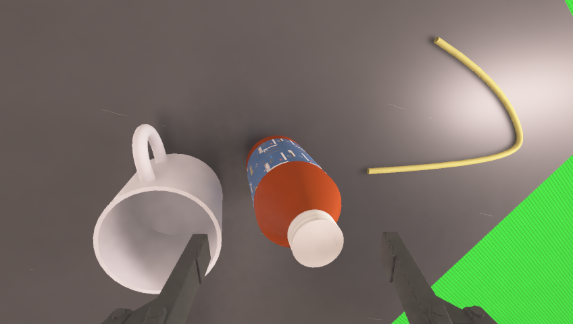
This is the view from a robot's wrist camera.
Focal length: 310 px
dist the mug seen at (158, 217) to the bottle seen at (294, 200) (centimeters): 17.5
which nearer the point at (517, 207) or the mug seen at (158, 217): mug seen at (158, 217)
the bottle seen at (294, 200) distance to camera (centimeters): 19.2
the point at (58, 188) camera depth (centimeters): 28.5
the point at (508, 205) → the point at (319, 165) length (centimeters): 25.4
